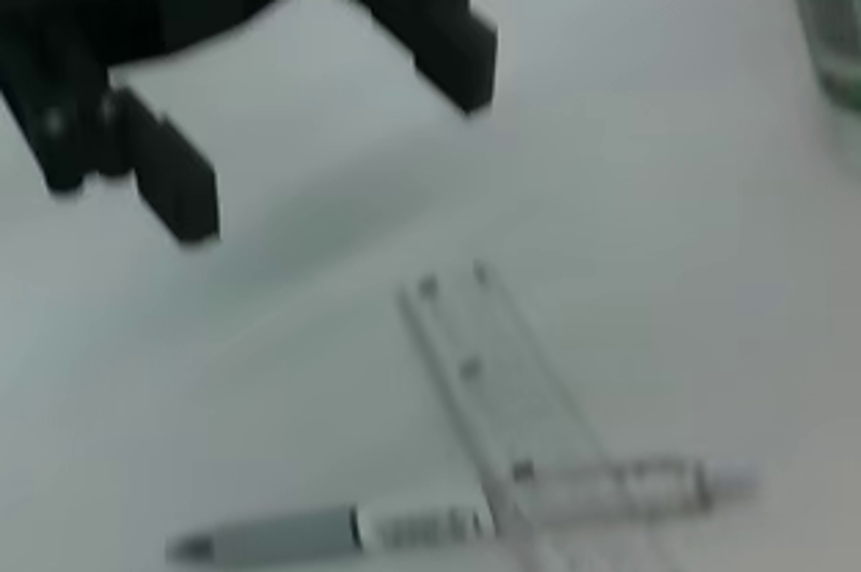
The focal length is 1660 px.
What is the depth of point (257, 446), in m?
0.465
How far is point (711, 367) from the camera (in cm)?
42.1
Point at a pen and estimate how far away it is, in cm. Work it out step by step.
Pixel: (639, 488)
Edge pixels: (170, 546), (743, 471)
Size in the image = sqrt((743 - 170)^2 + (546 - 471)^2) = 578 px
Actual size ≈ 14.6 cm
Depth = focal length * actual size / size in the image = 1660 * 14.6 / 578 = 41.9 cm
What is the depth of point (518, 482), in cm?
41.1
